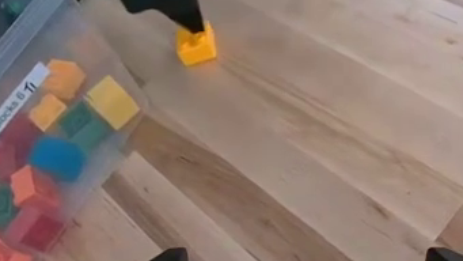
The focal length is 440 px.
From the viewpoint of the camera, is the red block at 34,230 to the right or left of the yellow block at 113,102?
left
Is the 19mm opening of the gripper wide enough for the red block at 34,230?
No.
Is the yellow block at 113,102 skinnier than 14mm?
No.
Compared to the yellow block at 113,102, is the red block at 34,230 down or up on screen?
down
